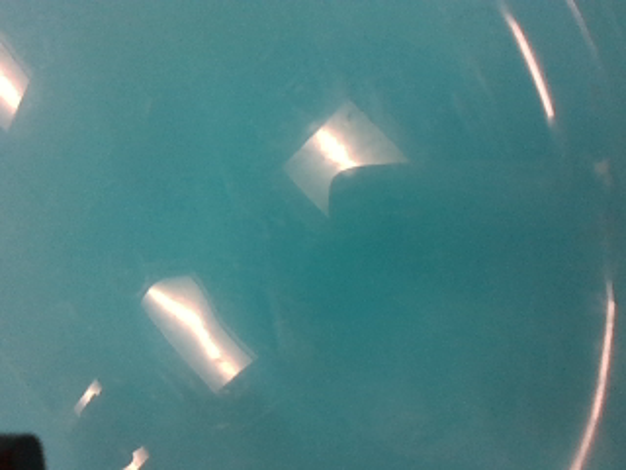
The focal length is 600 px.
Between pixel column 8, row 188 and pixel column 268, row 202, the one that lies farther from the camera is pixel column 8, row 188.
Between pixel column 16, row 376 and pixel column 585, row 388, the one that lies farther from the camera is pixel column 16, row 376.
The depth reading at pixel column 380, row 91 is 7.8 cm.
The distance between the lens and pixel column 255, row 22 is 8.5 cm.
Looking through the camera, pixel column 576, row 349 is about 7.1 cm away.
